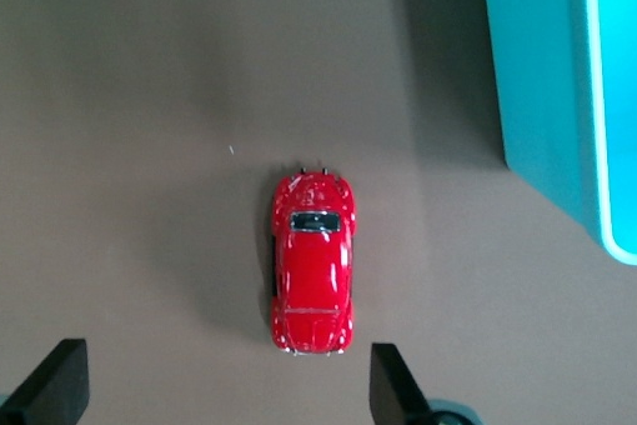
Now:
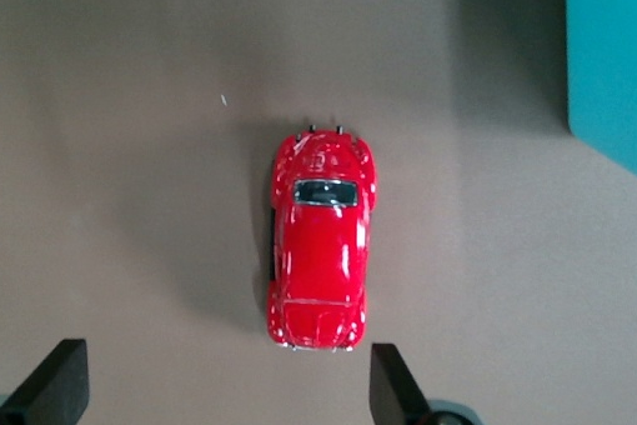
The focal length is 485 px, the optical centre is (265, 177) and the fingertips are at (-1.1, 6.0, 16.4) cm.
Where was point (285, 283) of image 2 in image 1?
[285, 297]
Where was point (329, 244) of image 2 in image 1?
[319, 263]
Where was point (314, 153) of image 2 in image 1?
[305, 190]
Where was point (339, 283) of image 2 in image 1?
[329, 294]
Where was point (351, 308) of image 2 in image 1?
[340, 316]
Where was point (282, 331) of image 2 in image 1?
[284, 338]
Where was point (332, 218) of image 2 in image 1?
[321, 241]
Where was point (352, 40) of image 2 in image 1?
[332, 100]
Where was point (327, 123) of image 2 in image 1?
[315, 165]
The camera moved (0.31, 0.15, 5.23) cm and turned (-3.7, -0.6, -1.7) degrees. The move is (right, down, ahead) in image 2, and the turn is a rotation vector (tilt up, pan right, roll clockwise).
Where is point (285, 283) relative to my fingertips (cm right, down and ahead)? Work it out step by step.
Same point in image 1: (285, 297)
Lens distortion: small
Without the rotation = (285, 297) rotated by (3.7, 0.6, 1.7) degrees = (287, 265)
Shift in y = 265 - 283 = -18 px
Pixels from centre = 265 - 177 = 88 px
Depth = (focal length × move down - pixels from centre × move ahead) / shift = (485 × 0.15 - 88 × 5.23) / (-18) = (72.75 - 460.24) / (-18) = -387.49 / (-18) = 21.5 cm
Right of the camera = (x - centre x) × depth / focal length = (285 - 265) × 21.5 / 485 = 0.9 cm
Down from the camera = (y - centre y) × depth / focal length = (283 - 177) × 21.5 / 485 = 4.7 cm
From the fingertips = (right, down, depth) - fingertips = (0.9, 4.7, 21.5) - (-1.1, 6.0, 16.4) = (2.0, -1.3, 5.1) cm
Is that point where the fingertips would close? no
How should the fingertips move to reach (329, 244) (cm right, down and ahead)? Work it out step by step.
Same point in image 1: (319, 263)
Lens distortion: small
Without the rotation = (319, 263) rotated by (3.7, 0.6, 1.7) degrees = (322, 233)
Shift in y = 233 - 244 = -11 px
Pixels from centre = 233 - 177 = 56 px
Depth = (focal length × move down - pixels from centre × move ahead) / shift = (485 × 0.15 - 56 × 5.23) / (-11) = (72.75 - 292.88) / (-11) = -220.13 / (-11) = 20.0 cm
Right of the camera = (x - centre x) × depth / focal length = (329 - 265) × 20.0 / 485 = 2.6 cm
Down from the camera = (y - centre y) × depth / focal length = (244 - 177) × 20.0 / 485 = 2.8 cm
From the fingertips = (right, down, depth) - fingertips = (2.6, 2.8, 20.0) - (-1.1, 6.0, 16.4) = (3.7, -3.2, 3.6) cm
Is that point where the fingertips would close? no
